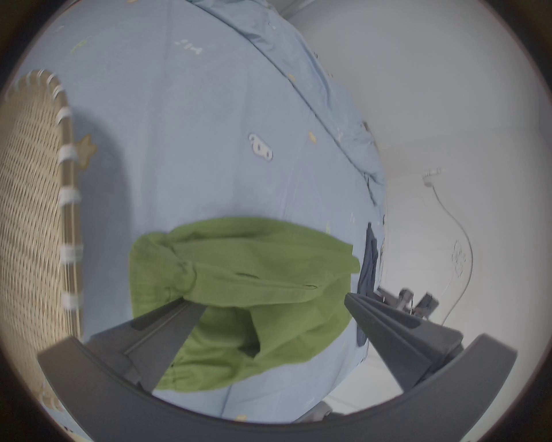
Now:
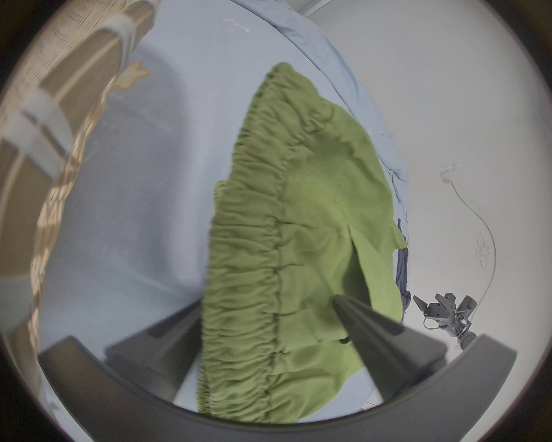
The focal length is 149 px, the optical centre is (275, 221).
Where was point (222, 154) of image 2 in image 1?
[149, 211]
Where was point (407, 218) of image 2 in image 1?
[385, 219]
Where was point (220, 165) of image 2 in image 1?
[148, 220]
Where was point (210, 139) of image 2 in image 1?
[140, 201]
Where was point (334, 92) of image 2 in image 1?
[299, 101]
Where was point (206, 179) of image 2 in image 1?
[140, 231]
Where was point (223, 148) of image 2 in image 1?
[150, 206]
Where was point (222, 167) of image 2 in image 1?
[150, 220]
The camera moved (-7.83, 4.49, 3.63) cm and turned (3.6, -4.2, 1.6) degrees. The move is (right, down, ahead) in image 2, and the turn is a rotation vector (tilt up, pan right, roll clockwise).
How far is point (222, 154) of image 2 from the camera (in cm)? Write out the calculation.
In image 1: (149, 211)
Lens distortion: too large to triangulate
Estimated depth ~ 8.9 cm
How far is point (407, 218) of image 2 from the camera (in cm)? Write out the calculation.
In image 1: (385, 219)
Lens distortion: too large to triangulate
Estimated depth ~ 91.7 cm
